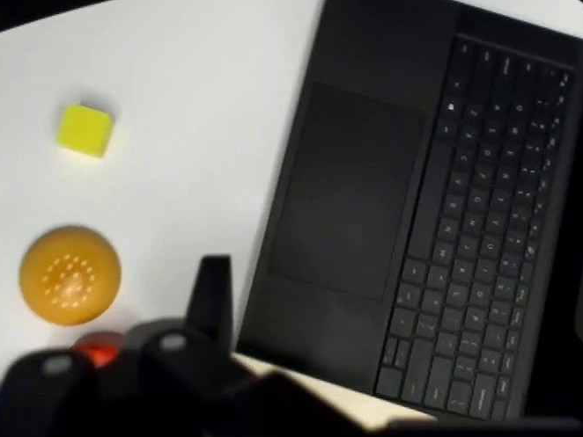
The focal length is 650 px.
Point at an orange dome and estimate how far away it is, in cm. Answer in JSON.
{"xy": [71, 265], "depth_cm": 45.0}
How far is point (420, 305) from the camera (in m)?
0.480
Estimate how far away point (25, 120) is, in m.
0.473
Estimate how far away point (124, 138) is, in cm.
47.9
